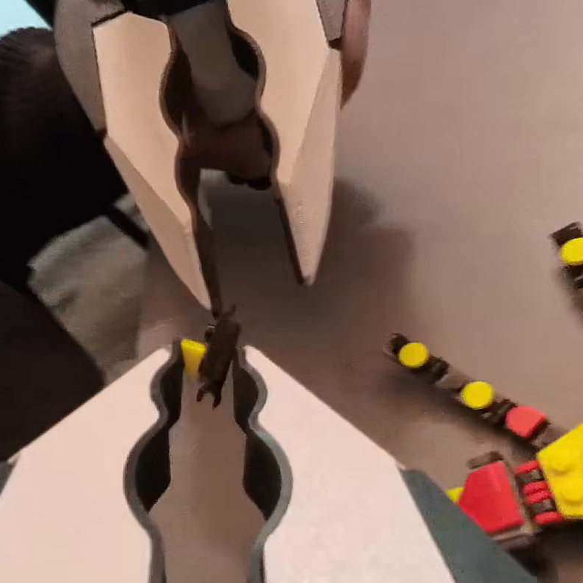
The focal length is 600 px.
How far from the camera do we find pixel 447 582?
0.240 ft

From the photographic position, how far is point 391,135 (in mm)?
294

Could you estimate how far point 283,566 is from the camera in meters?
0.072

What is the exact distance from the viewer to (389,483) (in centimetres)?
9.0

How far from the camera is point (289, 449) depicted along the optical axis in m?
0.096

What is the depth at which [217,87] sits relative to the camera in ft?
0.782

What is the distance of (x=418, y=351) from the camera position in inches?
7.63

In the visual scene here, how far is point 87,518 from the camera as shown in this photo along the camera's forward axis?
0.076 m

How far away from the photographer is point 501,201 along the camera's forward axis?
0.765ft
